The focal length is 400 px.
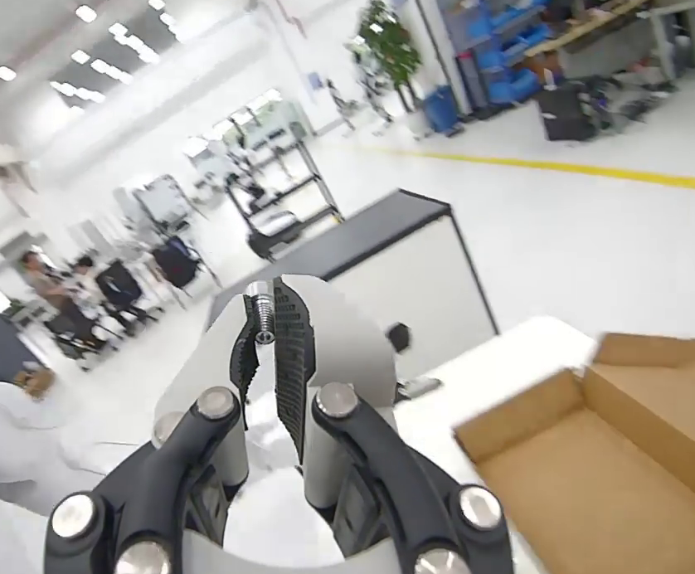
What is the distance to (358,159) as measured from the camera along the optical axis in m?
5.436

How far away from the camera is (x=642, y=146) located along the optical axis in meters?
2.807

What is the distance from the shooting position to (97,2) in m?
5.324

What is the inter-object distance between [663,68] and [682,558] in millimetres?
4171

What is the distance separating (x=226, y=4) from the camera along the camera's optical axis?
19.040ft

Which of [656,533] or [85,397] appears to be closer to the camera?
[656,533]

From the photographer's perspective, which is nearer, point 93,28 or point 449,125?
point 449,125

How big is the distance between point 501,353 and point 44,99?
728.7 centimetres

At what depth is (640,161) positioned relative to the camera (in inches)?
104.16

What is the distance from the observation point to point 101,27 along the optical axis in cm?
543.6

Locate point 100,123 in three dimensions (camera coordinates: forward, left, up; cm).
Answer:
(555.0, 365.3, 241.2)

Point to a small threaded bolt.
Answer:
(263, 313)

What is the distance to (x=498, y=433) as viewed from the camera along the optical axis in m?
0.645

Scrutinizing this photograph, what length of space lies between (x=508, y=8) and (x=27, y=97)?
21.087 ft

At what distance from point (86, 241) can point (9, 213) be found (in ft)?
3.607

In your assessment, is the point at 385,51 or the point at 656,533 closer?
the point at 656,533

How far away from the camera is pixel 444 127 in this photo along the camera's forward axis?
15.877ft

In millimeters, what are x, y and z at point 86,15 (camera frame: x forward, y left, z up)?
(5324, 3729, 3898)
